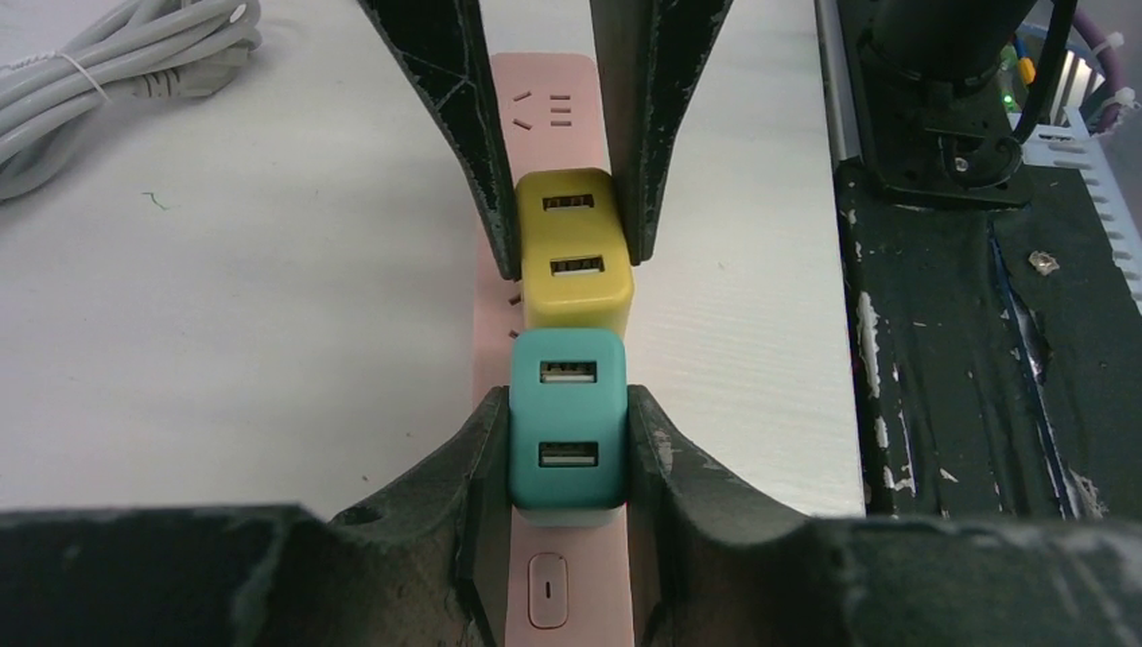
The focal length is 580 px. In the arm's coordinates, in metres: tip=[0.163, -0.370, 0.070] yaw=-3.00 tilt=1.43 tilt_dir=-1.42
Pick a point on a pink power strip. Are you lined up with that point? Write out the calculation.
Pink power strip: pixel (568, 572)
Spot straight below the gripper: (572, 398)
Offset right in the picture ~ -0.002 m
Offset up in the picture ~ -0.037 m
Picture right, in the arm's axes = (cos(yaw), sin(yaw)) = (cos(-3.00), sin(-3.00)) = (-0.990, -0.141)
Picture up, in the arm's axes = (-sin(yaw), cos(yaw)) = (0.141, -0.990)
Move = offset right * picture right + offset up * picture up = -0.002 * (-0.990, -0.141) + (-0.037) * (0.141, -0.990) = (-0.003, 0.037) m
Goal = tip + move = (0.163, -0.370) + (-0.003, 0.037) = (0.160, -0.333) m
Length of the move = sqrt((-0.003)**2 + 0.037**2) = 0.037 m
Lined up (within 0.02 m)? 0.037 >= 0.02, so no
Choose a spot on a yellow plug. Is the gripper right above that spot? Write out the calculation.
Yellow plug: pixel (577, 259)
Spot straight below the gripper: (572, 398)
Offset right in the picture ~ 0.002 m
Offset up in the picture ~ 0.021 m
Picture right, in the arm's axes = (cos(yaw), sin(yaw)) = (cos(-3.00), sin(-3.00)) = (-0.990, -0.141)
Picture up, in the arm's axes = (-sin(yaw), cos(yaw)) = (0.141, -0.990)
Move = offset right * picture right + offset up * picture up = 0.002 * (-0.990, -0.141) + 0.021 * (0.141, -0.990) = (0.001, -0.021) m
Goal = tip + move = (0.163, -0.370) + (0.001, -0.021) = (0.164, -0.391) m
Length of the move = sqrt(0.001**2 + (-0.021)**2) = 0.021 m
Lined up (within 0.02 m)? 0.021 >= 0.02, so no
